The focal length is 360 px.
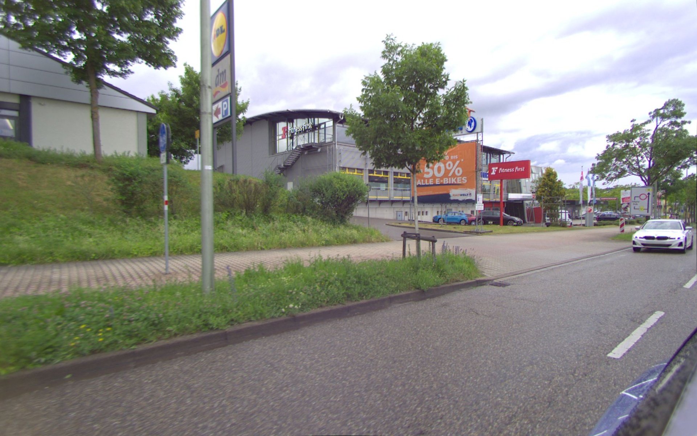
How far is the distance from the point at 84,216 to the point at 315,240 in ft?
24.4

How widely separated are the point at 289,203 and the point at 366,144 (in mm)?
8540

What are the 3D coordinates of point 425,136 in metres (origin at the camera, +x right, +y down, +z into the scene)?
(1.78, -1.63, 7.86)

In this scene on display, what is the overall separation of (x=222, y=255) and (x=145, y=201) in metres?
4.21

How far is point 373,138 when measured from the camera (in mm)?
7799

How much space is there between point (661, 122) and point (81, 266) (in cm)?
4028

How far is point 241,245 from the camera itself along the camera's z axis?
11669 mm

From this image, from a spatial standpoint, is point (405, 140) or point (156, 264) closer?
point (405, 140)

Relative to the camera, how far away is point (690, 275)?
9.30m

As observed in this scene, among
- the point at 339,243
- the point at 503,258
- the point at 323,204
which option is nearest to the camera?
the point at 503,258

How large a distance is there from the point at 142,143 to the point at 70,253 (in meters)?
24.5

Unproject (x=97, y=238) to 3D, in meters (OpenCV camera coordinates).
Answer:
(-6.39, 0.61, 9.35)

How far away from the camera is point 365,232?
15.4 meters

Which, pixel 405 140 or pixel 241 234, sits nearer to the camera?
pixel 405 140

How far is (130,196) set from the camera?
12.1 metres

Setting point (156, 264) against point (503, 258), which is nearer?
point (156, 264)

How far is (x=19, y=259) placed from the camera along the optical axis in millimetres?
8223

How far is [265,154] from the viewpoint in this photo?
44.7 metres

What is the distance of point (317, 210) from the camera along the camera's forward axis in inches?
648

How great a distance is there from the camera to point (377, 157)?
8.07 metres

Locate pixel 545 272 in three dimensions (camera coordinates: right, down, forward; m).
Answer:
(5.46, 1.52, 9.75)

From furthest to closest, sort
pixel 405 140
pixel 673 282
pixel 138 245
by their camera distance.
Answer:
pixel 138 245 → pixel 673 282 → pixel 405 140

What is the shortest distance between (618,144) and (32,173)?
33.8 metres
